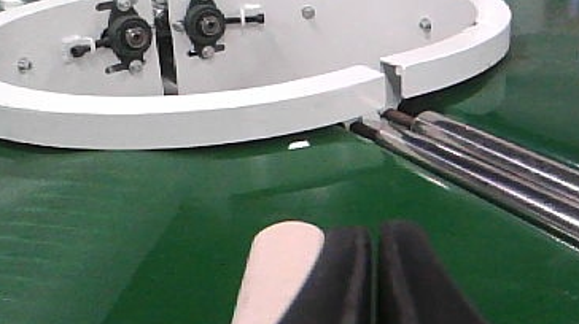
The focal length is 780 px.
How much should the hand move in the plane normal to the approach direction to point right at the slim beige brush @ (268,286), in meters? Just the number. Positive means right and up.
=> (-0.044, -0.143)
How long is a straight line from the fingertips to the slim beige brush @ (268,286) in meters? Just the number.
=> 0.249
